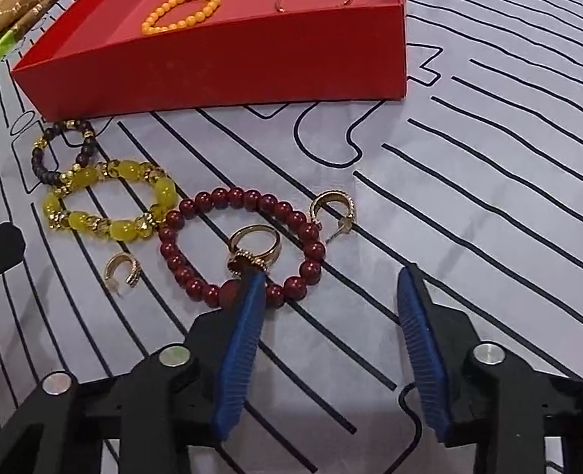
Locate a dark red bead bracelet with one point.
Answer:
(242, 242)

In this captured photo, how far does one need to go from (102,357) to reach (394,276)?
121mm

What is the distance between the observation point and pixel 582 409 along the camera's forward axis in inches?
2.40

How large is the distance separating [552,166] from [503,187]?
0.084ft

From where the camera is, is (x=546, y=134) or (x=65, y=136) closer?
(x=546, y=134)

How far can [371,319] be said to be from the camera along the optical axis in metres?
0.134

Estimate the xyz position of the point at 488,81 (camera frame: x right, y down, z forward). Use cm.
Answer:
(9.6, -7.5, 17.2)

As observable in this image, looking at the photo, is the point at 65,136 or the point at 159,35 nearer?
the point at 159,35

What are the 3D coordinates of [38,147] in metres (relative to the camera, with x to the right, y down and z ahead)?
(-0.172, -0.053, 0.231)

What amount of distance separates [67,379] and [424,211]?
0.130m

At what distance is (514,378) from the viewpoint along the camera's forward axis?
0.221 ft

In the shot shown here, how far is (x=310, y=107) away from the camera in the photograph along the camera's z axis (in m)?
0.190

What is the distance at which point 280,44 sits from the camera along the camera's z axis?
0.160 m

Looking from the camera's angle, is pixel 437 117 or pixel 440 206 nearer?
pixel 440 206

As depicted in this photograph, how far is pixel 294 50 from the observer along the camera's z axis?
0.161m

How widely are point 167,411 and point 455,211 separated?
122 mm

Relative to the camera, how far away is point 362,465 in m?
0.111

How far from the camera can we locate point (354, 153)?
0.170 metres
